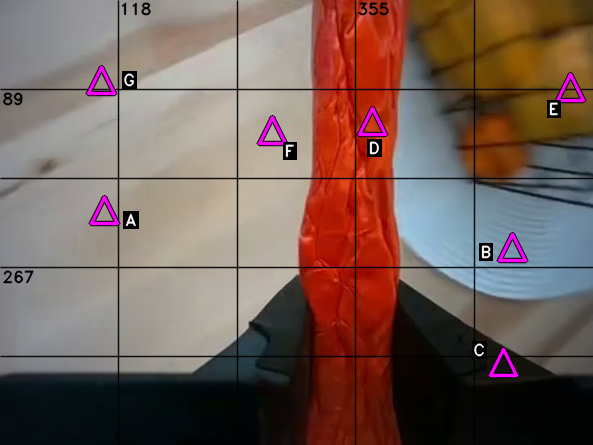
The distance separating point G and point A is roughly 6.3 centimeters.
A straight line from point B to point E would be 11.3 centimeters long.
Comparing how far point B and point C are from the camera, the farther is point B.
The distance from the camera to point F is 22.7 centimeters.
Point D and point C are 4.8 centimeters apart.
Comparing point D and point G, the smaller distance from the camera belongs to point D.
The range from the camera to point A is 20.3 centimeters.
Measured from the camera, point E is 23.3 centimeters away.
